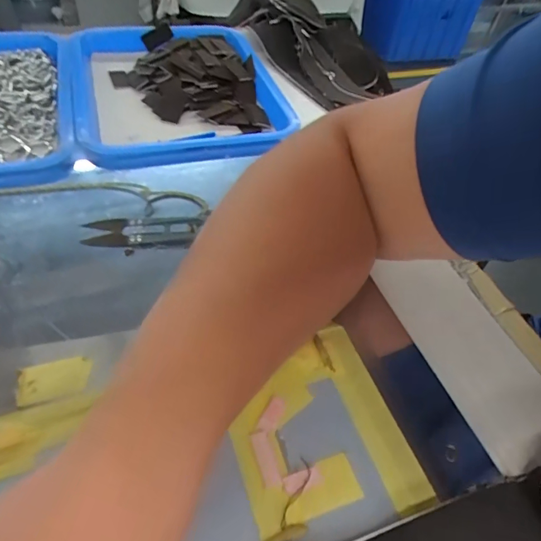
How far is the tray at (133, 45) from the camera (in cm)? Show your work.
Endpoints: (74, 129), (295, 113)
Actual span: about 26.0 cm
Apparent span = sqrt((295 - 74)^2 + (129 - 113)^2) = 222 px
Focal length: about 430 px
Distance = focal length * actual span / apparent span = 430 * 26.0 / 222 = 50.4 cm
